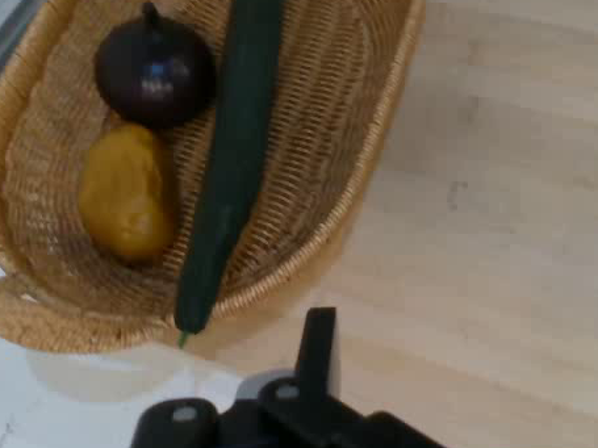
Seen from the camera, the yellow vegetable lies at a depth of 513 mm.
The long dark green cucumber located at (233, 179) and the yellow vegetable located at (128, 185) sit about 77 mm from each other.
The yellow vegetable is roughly 61 mm across.
